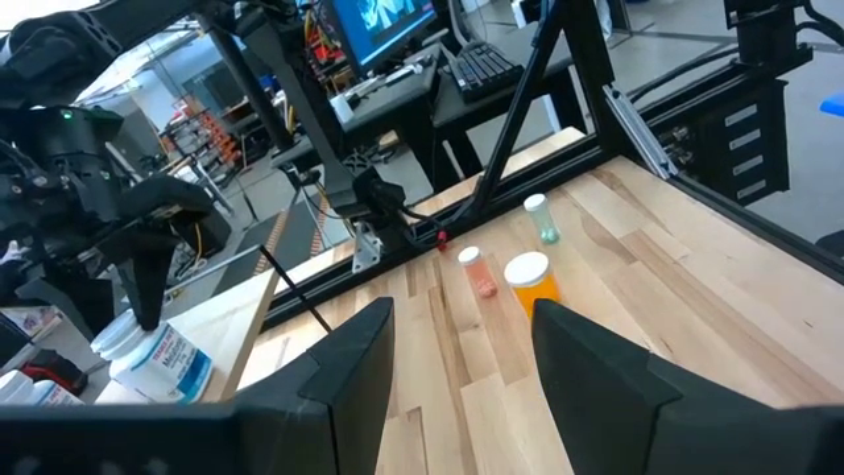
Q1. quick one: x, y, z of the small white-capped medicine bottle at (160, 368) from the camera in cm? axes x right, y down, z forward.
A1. [-20.7, 9.9, 32.9]

